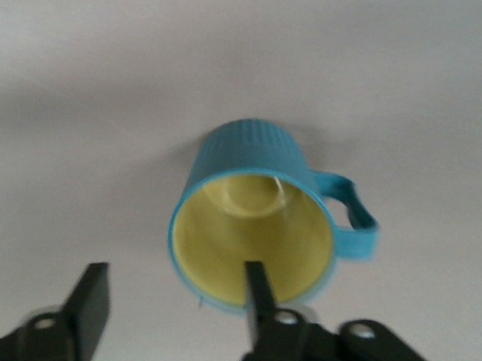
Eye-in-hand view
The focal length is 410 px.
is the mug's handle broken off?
No, the handle is intact.

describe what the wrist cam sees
A single mug lies on its side on a plain, pale surface, with its open rim facing the camera and its handle on the right. It is blue outside and yellow inside. Two dark gripper fingers reach in from the bottom of the frame, one of them overlapping the mug's opening.

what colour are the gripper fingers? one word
Black

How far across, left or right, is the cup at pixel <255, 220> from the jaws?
49 millimetres right.

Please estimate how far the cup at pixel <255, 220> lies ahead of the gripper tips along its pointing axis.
Approximately 119 millimetres.

